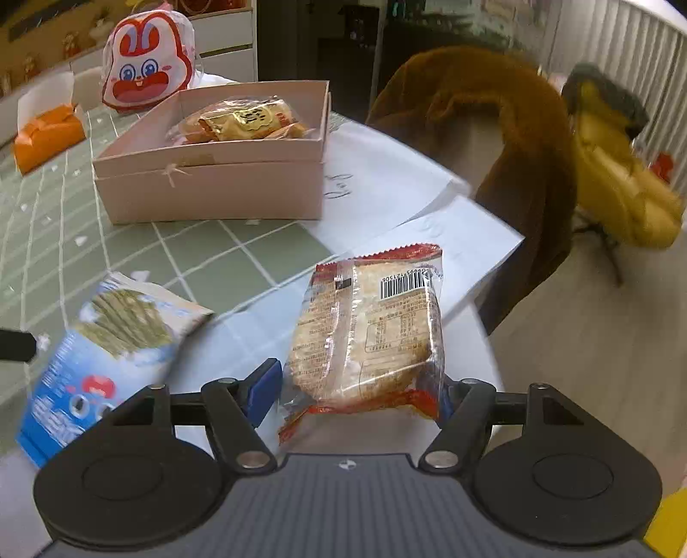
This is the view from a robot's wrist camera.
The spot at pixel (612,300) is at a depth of 53 inches.
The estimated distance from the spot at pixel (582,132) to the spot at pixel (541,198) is 59 inches.
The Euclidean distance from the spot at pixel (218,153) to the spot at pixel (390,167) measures 7 inches.
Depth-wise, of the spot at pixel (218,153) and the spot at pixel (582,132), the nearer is the spot at pixel (218,153).
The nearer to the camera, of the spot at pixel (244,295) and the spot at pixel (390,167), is the spot at pixel (244,295).
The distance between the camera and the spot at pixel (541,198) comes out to 18 inches.
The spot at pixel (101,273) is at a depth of 8 inches.
